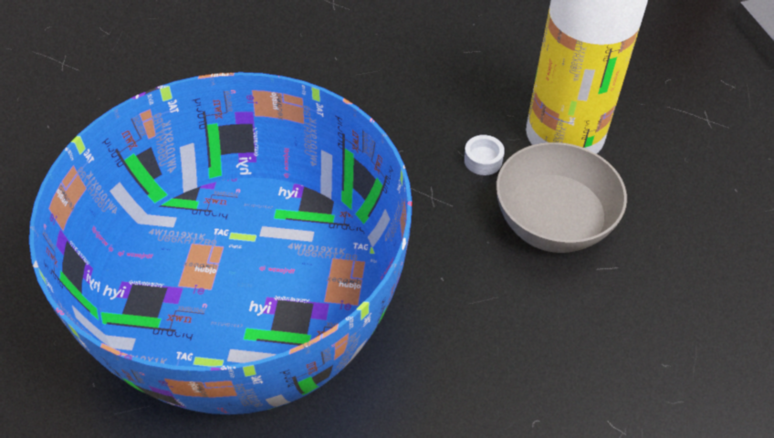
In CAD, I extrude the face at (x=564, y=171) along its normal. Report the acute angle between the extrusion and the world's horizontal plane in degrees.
30 degrees

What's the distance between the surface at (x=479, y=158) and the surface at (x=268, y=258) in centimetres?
18.8 centimetres

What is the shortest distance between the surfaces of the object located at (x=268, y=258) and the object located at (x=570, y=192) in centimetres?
8.3 centimetres

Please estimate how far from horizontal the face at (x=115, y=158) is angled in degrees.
82 degrees

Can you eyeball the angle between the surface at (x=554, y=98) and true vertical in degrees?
0 degrees

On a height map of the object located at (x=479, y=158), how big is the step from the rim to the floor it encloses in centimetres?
1.0 centimetres

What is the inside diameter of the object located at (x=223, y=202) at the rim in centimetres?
22.8 centimetres

